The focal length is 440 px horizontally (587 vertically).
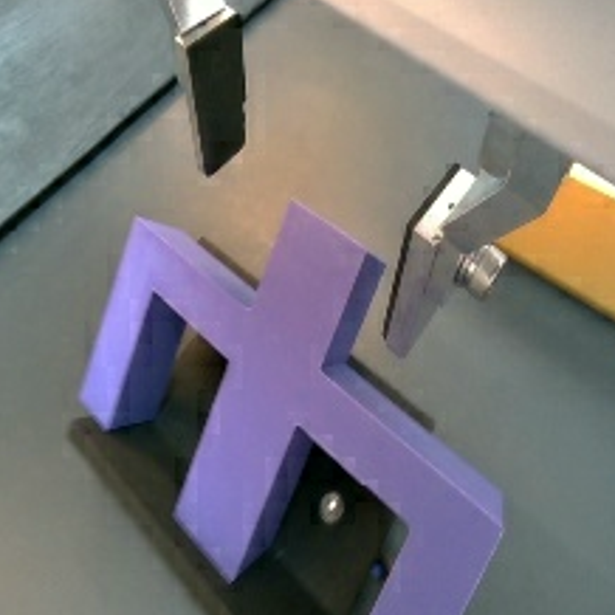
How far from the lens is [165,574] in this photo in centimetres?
18.4

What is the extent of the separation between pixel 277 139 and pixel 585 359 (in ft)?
0.699

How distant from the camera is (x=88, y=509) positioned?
0.196 m

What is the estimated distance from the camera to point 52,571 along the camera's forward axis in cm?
18.4

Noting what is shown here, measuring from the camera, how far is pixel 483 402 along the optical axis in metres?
0.221

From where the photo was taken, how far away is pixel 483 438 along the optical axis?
0.212m

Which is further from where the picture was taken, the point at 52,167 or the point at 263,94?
the point at 263,94

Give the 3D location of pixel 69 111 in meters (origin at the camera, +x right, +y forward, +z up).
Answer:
(-0.164, 0.293, 0.101)

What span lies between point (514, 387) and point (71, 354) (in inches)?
9.21

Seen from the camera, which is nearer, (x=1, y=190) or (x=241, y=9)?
(x=1, y=190)

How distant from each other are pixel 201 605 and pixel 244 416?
0.050 m

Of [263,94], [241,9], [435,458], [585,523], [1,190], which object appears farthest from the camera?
[241,9]

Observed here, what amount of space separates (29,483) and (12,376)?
5.2cm

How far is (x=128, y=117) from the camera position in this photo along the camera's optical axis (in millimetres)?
318

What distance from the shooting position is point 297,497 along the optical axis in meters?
0.192

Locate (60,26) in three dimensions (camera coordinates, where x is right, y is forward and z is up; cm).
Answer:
(-17.1, 29.5, 14.6)

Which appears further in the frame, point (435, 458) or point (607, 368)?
point (607, 368)

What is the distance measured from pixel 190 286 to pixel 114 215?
148mm

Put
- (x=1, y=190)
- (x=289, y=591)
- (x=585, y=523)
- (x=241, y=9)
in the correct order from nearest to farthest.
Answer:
(x=289, y=591), (x=585, y=523), (x=1, y=190), (x=241, y=9)

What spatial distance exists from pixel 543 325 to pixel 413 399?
80 millimetres

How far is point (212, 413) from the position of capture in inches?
6.30

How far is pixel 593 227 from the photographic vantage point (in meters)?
0.222

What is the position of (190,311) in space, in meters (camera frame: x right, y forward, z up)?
(-0.045, 0.165, -0.001)
